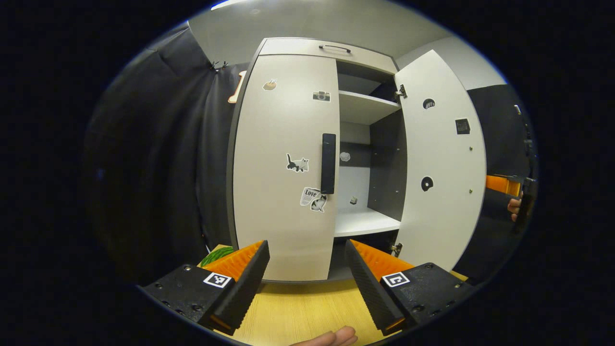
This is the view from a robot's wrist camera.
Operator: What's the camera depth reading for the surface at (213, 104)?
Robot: 68.6 cm
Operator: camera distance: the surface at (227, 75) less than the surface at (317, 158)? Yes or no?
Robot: no
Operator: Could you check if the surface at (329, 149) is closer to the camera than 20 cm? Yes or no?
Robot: no
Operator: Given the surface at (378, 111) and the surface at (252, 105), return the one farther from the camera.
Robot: the surface at (378, 111)
